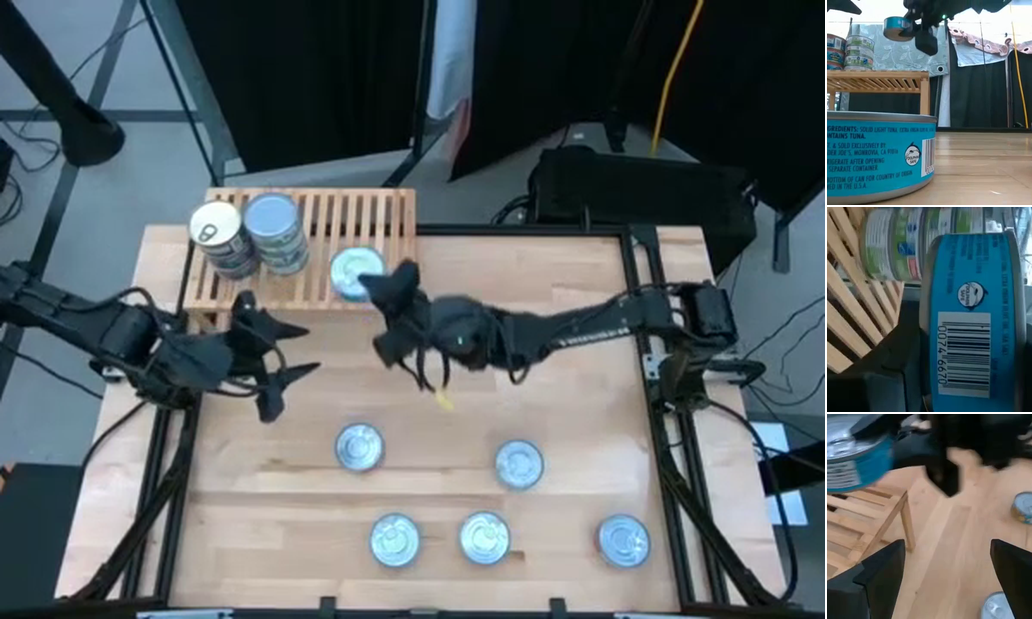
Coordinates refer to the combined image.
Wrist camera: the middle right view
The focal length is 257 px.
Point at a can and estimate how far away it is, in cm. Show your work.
Position in the image: (973, 323)
Edges: (920, 324), (1026, 324)
Apparent size = 1026 − 920 = 106 px
Actual size ≈ 3.4 cm
Distance = focal length × actual size / apparent size = 257 × 3.4 / 106 = 8.2 cm
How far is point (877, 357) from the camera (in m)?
0.07
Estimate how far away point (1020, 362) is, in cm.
7.6
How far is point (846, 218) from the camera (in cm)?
23.4
